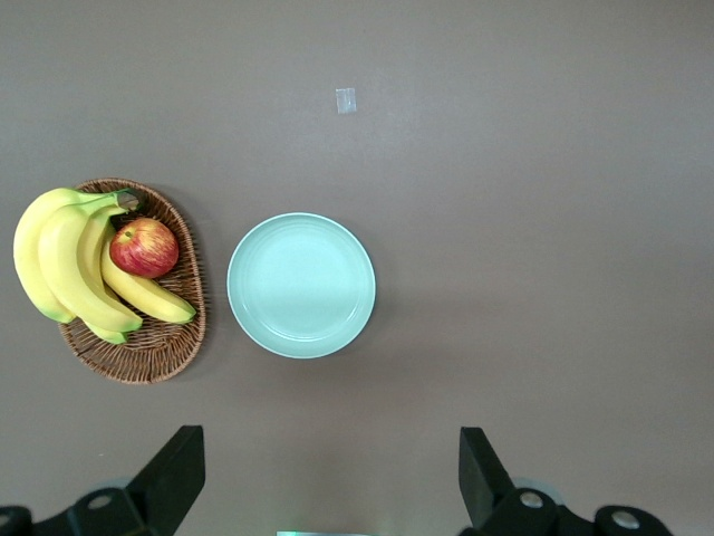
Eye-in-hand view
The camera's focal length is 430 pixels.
- point (x=493, y=128) range from camera: 55.6 cm
- nearer of point (x=258, y=131) and point (x=44, y=485): point (x=258, y=131)
- point (x=567, y=493) distance from lens: 64.7 cm
- point (x=44, y=485) ↔ point (x=493, y=128) distance: 85.0 cm
- distance camera to point (x=666, y=323): 59.7 cm
- d(point (x=666, y=323), point (x=258, y=131)): 61.7 cm
- est. distance point (x=182, y=106) to point (x=539, y=405): 64.3 cm
